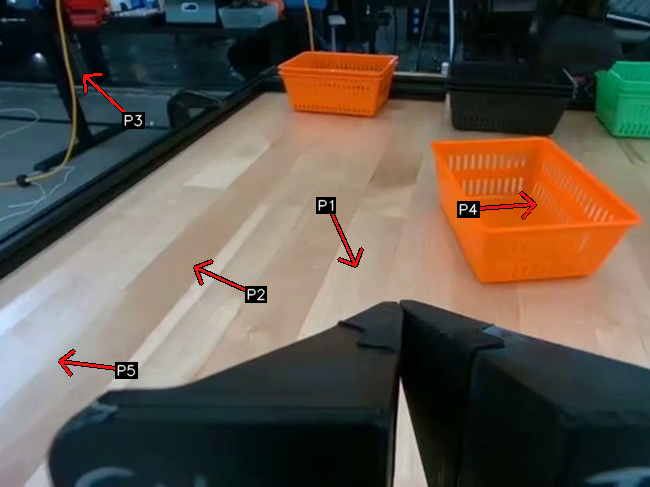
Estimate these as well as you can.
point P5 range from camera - 284 millimetres
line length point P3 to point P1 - 3992 millimetres
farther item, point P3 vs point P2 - Point P3
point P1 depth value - 349 millimetres
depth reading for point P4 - 413 millimetres
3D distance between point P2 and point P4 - 317 millimetres
